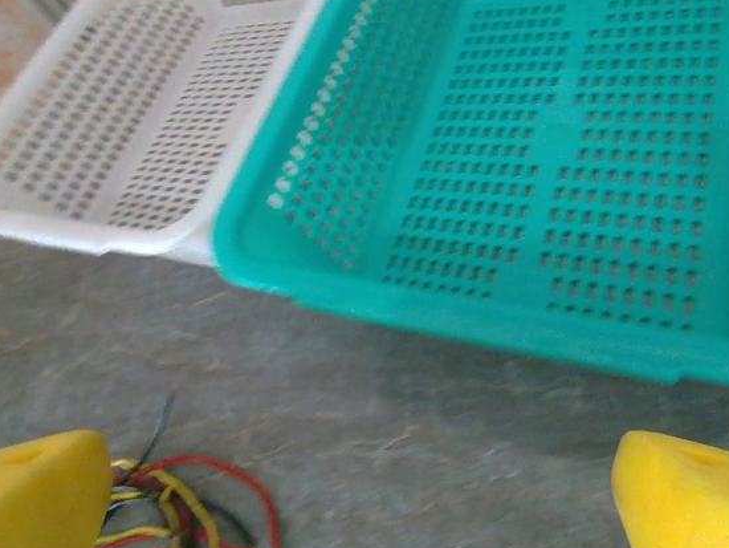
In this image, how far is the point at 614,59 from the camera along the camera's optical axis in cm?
34.0

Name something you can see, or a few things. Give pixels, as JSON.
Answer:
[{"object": "cables", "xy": [183, 518]}]

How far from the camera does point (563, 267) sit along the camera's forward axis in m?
0.287

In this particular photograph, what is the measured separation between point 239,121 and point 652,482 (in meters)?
0.425

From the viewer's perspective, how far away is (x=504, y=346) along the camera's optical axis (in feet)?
0.581

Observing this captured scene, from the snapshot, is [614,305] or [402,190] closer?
[614,305]

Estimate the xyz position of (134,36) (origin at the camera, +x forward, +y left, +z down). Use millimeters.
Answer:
(467, 212, -219)

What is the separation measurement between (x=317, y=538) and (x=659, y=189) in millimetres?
265

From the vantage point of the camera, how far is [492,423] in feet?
0.876

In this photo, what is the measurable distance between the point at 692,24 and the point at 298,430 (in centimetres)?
35.7

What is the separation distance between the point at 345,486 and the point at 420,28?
0.311m

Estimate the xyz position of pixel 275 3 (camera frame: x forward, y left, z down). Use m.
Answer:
(0.497, 0.088, -0.265)

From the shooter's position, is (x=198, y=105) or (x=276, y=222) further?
(x=198, y=105)

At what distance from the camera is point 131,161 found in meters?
0.466

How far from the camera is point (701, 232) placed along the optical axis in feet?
0.886

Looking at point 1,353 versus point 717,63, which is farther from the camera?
point 1,353

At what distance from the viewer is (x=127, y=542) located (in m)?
0.304

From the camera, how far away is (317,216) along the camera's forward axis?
0.296 meters
